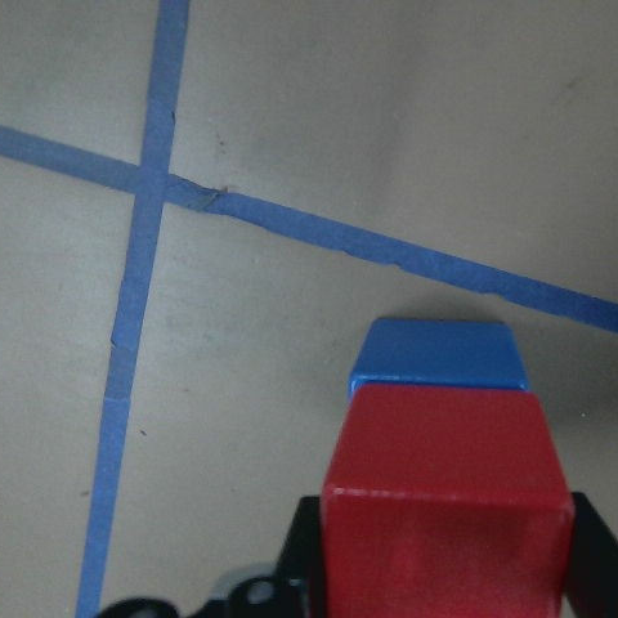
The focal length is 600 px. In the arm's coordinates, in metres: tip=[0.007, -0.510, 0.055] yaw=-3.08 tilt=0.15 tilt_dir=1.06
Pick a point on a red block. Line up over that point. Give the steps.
Red block: pixel (449, 509)
Going straight down, the gripper lands at: (440, 524)
Gap right in the picture ≈ 0.003 m
Gap up in the picture ≈ 0.026 m
Picture right, in the arm's axes = (cos(yaw), sin(yaw)) = (cos(-3.08), sin(-3.08)) = (-0.998, -0.062)
Picture up, in the arm's axes = (-sin(yaw), cos(yaw)) = (0.062, -0.998)
Move = gap right × picture right + gap up × picture up = 0.003 × (-0.998, -0.062) + 0.026 × (0.062, -0.998) = (-0.001, -0.026) m
Target = tip + move = (0.007, -0.510) + (-0.001, -0.026) = (0.006, -0.536) m
Distance to move = √((-0.001)² + (-0.026)²) = 0.026 m
Lined up already (within 0.02 m)? 0.026 ≥ 0.02, so no
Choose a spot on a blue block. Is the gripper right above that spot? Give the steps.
Blue block: pixel (433, 353)
Going straight down, the gripper lands at: (440, 524)
Gap right in the picture ≈ -0.003 m
Gap up in the picture ≈ 0.038 m
Picture right, in the arm's axes = (cos(yaw), sin(yaw)) = (cos(-3.08), sin(-3.08)) = (-0.998, -0.062)
Picture up, in the arm's axes = (-sin(yaw), cos(yaw)) = (0.062, -0.998)
Move = gap right × picture right + gap up × picture up = -0.003 × (-0.998, -0.062) + 0.038 × (0.062, -0.998) = (0.005, -0.038) m
Target = tip + move = (0.007, -0.510) + (0.005, -0.038) = (0.012, -0.548) m
Distance to move = √(0.005² + (-0.038)²) = 0.038 m
Lined up (within 0.02 m)? 0.038 ≥ 0.02, so no
